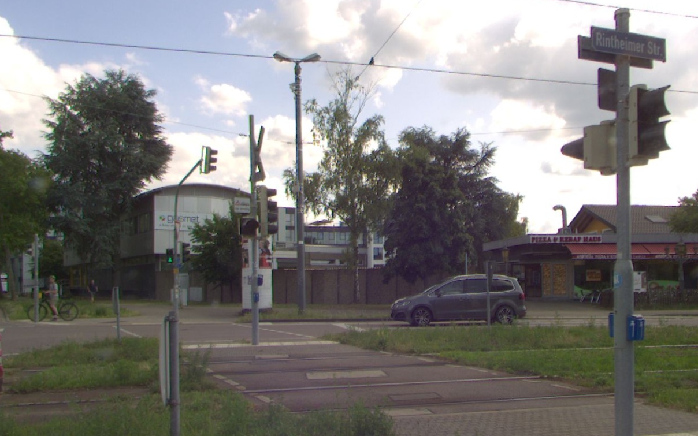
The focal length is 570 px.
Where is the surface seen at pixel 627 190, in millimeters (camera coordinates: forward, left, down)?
(4740, -2390, -233)

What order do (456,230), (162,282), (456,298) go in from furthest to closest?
(162,282) > (456,230) > (456,298)

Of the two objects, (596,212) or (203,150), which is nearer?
(203,150)

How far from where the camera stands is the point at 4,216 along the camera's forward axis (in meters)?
42.1

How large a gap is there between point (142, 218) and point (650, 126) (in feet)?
170

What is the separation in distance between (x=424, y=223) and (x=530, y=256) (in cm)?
982

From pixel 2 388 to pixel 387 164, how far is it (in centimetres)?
2606

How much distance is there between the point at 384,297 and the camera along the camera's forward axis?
36367 mm

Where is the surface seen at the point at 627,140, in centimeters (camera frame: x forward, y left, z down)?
(478, -239, -64)

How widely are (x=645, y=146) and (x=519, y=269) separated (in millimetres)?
33274

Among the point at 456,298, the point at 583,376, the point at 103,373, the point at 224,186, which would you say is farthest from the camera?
the point at 224,186

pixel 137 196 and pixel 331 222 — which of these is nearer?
pixel 331 222

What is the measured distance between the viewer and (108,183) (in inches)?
1768

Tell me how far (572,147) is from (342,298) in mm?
33037

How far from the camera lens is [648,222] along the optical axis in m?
41.8

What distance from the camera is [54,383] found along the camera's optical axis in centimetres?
827

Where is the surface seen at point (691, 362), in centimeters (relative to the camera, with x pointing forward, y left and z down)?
(941, -603, 244)

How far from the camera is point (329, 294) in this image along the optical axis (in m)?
37.9

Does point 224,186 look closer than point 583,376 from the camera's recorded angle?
No

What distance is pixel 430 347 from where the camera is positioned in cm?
1185

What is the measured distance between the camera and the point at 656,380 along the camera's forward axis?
7.64m

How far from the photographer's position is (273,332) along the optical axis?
16821mm

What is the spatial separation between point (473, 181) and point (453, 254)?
29626mm
